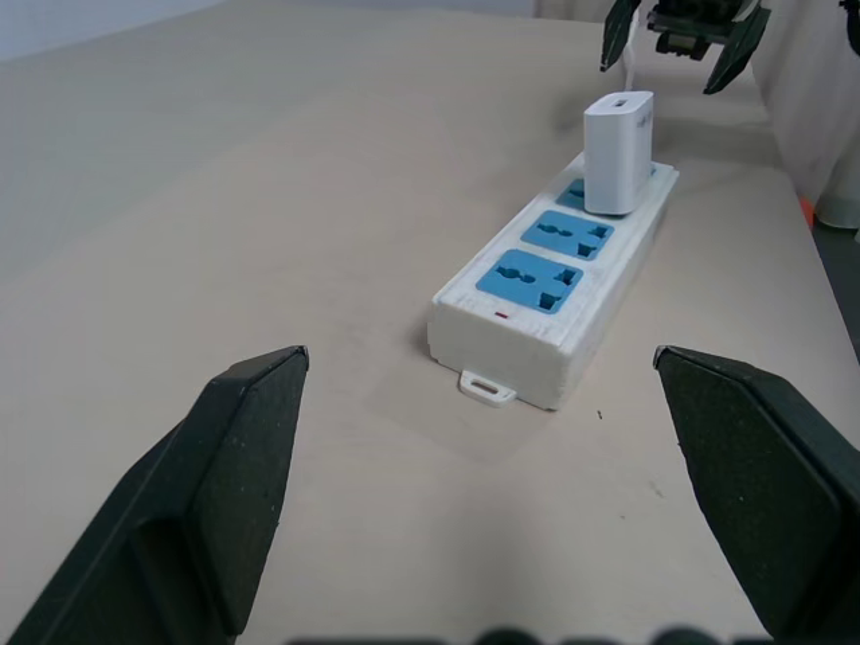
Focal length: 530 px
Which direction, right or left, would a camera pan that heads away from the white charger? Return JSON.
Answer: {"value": "left"}
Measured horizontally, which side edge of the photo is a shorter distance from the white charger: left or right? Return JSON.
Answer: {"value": "right"}
